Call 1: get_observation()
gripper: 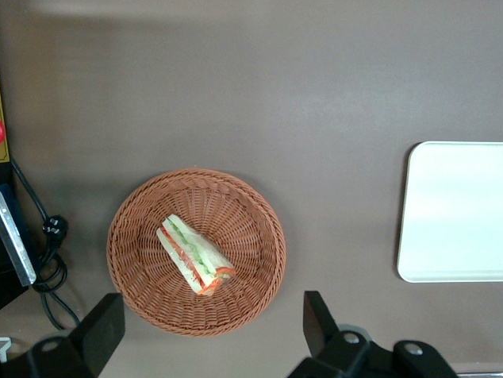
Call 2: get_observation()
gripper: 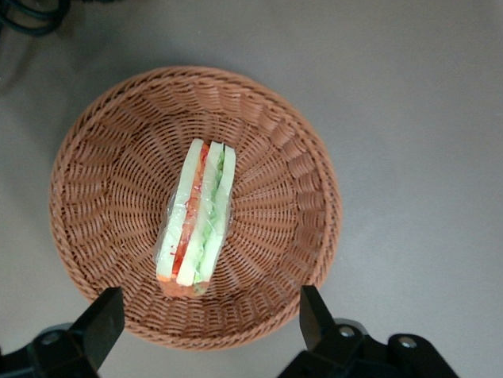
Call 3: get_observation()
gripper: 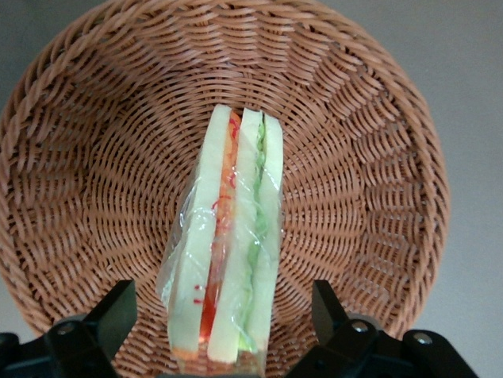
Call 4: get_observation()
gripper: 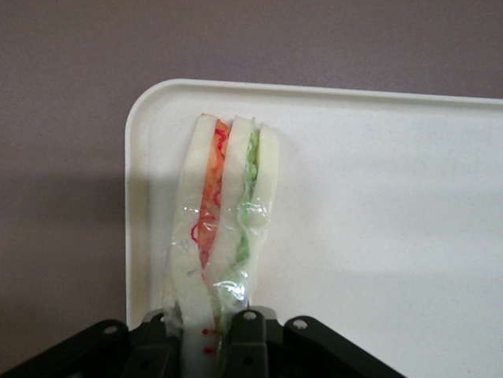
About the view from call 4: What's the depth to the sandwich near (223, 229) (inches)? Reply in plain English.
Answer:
Close to 5.7 in.
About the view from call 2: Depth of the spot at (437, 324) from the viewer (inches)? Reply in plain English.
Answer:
The camera is 15.0 in from the spot at (437, 324).
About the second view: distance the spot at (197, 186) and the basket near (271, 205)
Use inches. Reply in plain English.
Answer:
Roughly 3.7 in in a straight line.
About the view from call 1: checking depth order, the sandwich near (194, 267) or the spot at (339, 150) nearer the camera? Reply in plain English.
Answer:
The sandwich near (194, 267) is the nearer one.
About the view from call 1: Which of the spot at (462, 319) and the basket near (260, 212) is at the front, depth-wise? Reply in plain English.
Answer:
That would be the basket near (260, 212).
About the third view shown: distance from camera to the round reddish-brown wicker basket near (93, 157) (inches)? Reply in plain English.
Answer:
9.1 in, roughly.
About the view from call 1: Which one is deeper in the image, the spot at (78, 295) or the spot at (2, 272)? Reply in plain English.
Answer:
The spot at (78, 295), I'd say.
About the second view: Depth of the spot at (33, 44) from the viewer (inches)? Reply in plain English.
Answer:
It's roughly 13.1 in from the lens.
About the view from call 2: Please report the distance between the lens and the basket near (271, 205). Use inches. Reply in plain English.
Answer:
13.5 in from the camera.
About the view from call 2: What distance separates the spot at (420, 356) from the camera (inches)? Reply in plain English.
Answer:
3.6 in, roughly.
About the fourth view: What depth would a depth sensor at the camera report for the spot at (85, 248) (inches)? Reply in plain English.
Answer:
Roughly 8.3 in.
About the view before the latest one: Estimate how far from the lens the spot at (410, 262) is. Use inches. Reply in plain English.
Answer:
I'd estimate 8.1 in.
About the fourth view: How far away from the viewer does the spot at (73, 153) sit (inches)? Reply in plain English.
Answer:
Maybe 8.0 in.
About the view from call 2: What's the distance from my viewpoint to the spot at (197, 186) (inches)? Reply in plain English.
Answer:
The spot at (197, 186) sits about 11.3 in away.
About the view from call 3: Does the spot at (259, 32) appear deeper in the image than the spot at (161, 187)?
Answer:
No.
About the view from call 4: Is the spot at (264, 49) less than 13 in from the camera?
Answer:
Yes.
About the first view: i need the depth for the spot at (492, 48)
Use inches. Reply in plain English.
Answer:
The depth is 20.4 in.
